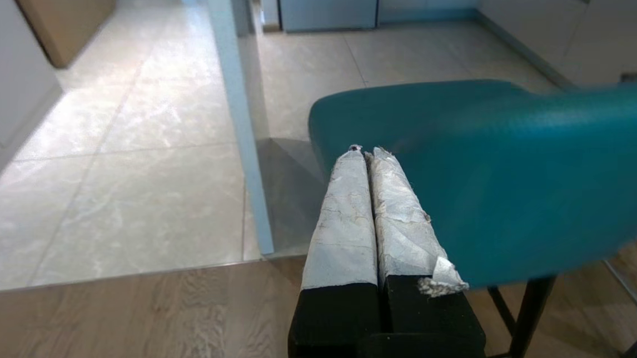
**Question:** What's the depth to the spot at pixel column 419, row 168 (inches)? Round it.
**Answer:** 11

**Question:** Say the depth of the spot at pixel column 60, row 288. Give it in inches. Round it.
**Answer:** 42

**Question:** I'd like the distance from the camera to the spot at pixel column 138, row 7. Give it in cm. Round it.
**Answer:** 272

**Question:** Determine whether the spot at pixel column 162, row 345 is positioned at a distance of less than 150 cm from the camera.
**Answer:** Yes.

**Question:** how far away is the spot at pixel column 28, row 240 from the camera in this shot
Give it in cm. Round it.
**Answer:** 120

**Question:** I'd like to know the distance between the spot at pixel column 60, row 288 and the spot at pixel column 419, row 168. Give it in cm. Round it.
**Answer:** 119

